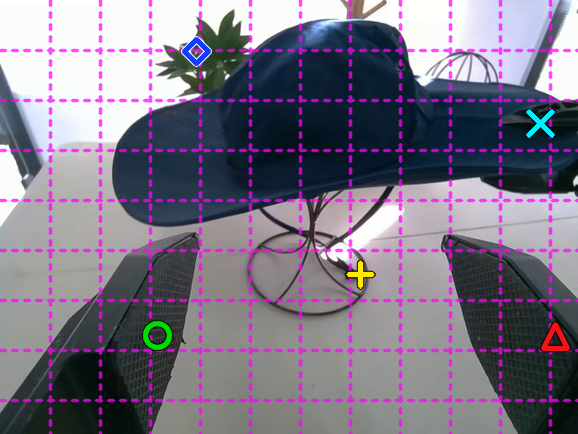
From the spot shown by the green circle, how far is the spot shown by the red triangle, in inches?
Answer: ~3.0 inches
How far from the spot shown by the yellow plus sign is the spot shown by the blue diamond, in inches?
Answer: My estimate is 19.1 inches.
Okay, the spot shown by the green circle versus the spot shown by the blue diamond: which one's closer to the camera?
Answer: The spot shown by the green circle is nearer.
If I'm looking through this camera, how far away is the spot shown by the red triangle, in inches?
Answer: I'd say 2.5 inches.
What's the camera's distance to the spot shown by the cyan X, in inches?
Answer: It's roughly 10.2 inches from the lens.
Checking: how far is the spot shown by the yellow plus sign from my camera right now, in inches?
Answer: It's roughly 17.2 inches from the lens.
